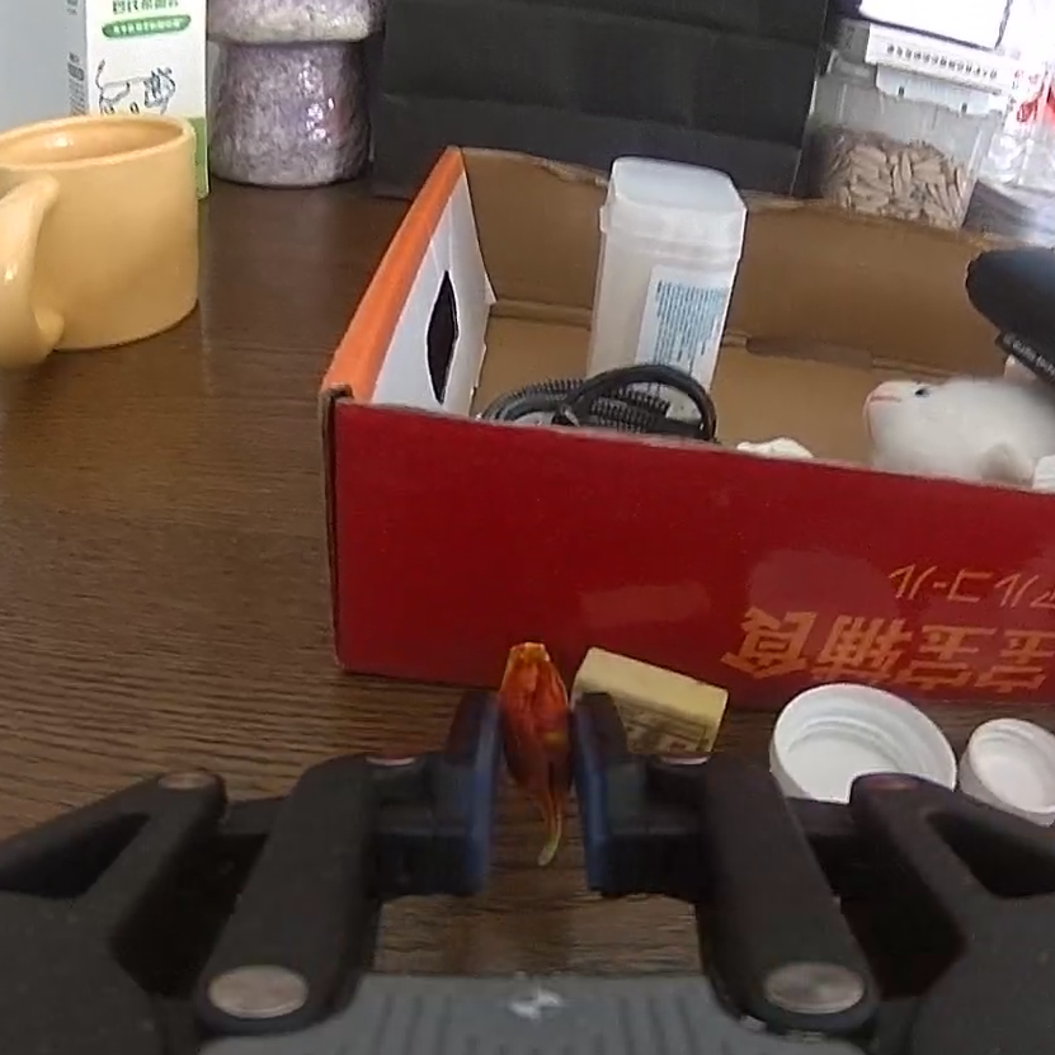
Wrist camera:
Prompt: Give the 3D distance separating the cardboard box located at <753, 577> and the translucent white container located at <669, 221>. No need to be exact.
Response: It comes to 14 cm.

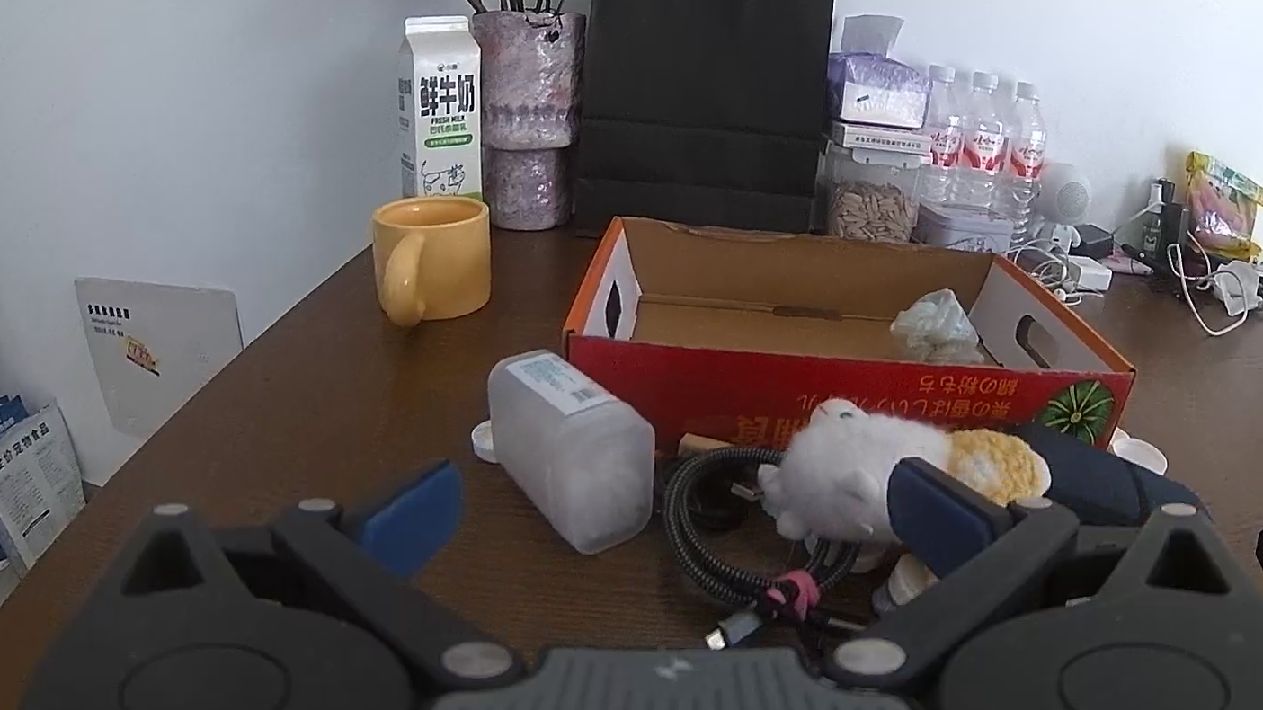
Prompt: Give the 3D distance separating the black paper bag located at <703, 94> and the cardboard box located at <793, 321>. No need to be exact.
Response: It comes to 28 cm.

